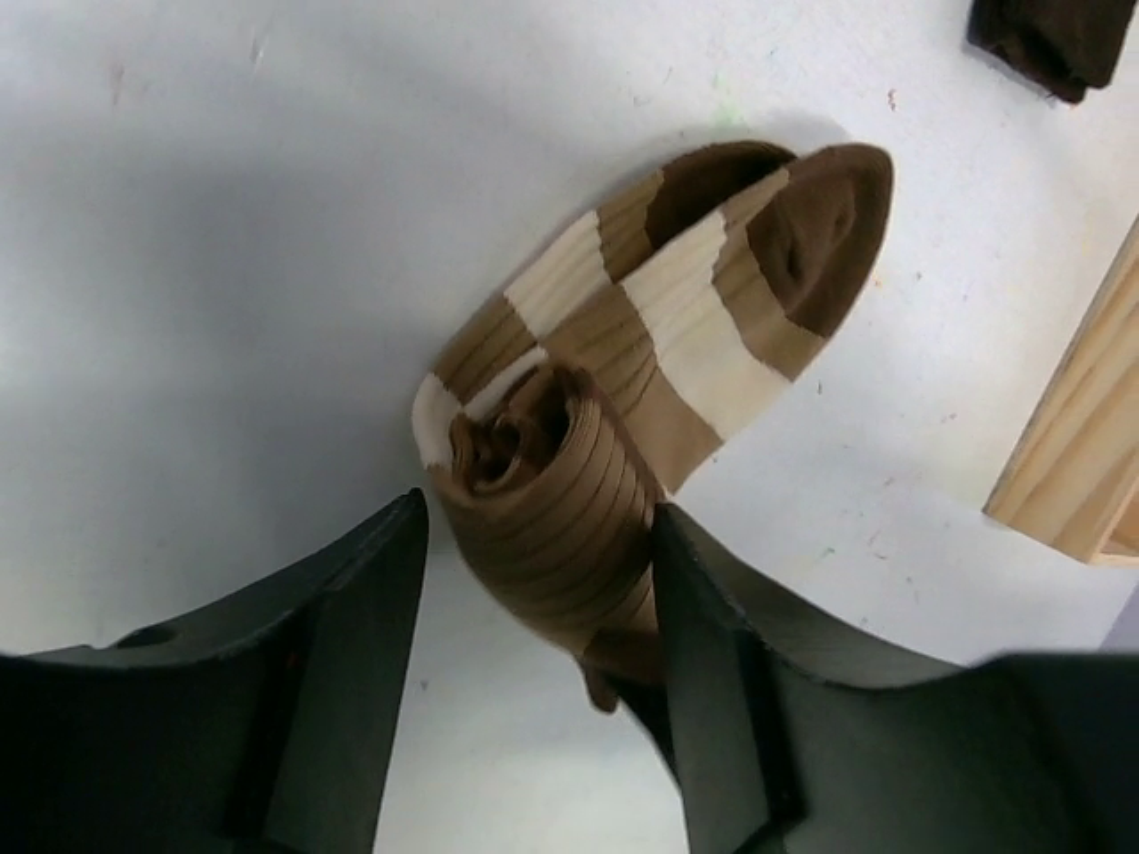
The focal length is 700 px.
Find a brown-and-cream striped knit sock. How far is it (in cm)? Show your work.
Pixel: (682, 303)
Opposite edges: (504, 604), (740, 143)
Span in the image = sqrt((740 - 504)^2 + (604 - 143)^2) = 518 px
Real span ≈ 11.6 cm
Distance = focal length * real span / span in the image = 700 * 11.6 / 518 = 15.7 cm
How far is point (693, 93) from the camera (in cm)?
15.9
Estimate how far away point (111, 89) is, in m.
0.103
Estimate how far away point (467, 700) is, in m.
0.196
